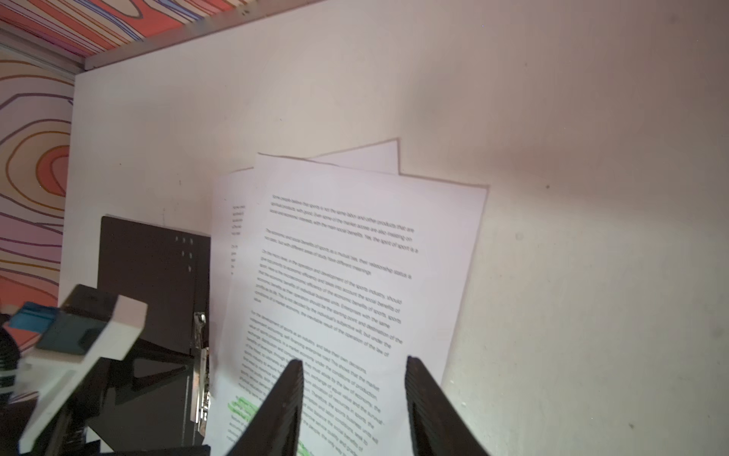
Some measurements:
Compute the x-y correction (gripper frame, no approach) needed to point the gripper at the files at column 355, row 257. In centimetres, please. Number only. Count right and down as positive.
0.5, 2.7
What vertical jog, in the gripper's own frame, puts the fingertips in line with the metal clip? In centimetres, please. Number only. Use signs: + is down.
17.6
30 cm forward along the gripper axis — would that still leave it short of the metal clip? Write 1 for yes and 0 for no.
0
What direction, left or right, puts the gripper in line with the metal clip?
left
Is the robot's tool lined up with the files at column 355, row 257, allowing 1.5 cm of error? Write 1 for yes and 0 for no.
0
